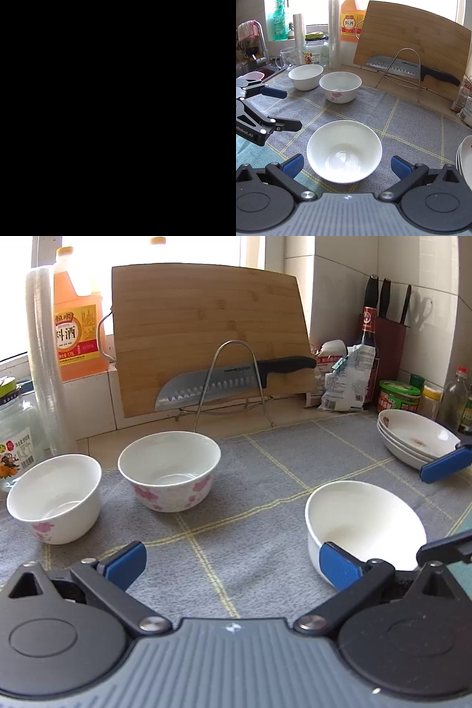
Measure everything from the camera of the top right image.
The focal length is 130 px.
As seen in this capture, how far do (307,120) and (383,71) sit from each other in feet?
0.882

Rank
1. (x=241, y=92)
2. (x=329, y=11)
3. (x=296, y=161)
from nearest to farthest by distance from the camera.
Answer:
(x=296, y=161)
(x=241, y=92)
(x=329, y=11)

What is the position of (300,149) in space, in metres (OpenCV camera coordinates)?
(-0.103, 0.060, 0.245)

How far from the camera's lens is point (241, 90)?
0.514ft

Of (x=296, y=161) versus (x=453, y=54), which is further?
(x=453, y=54)

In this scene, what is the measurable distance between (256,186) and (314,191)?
16.2 cm

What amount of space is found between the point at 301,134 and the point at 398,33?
1.286ft

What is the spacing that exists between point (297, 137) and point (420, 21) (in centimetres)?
47.2

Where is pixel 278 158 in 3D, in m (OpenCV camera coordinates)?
(-0.146, 0.077, 0.224)

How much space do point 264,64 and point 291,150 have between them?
625mm

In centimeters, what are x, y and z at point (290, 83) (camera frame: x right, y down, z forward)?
(-21.9, -12.2, 42.4)

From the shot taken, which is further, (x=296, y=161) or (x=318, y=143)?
(x=318, y=143)

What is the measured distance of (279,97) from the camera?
242 millimetres

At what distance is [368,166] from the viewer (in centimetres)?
19.3

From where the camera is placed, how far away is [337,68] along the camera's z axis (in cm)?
52.1

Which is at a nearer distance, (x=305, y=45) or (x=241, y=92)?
(x=241, y=92)

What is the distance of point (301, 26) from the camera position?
44.5cm

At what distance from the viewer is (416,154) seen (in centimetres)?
25.1

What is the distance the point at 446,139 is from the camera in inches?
11.07

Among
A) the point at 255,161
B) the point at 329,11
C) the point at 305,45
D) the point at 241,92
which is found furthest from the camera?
the point at 305,45

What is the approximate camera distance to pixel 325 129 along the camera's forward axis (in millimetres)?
219

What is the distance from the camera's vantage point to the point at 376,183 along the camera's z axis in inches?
8.07

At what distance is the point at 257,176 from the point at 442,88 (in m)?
0.438
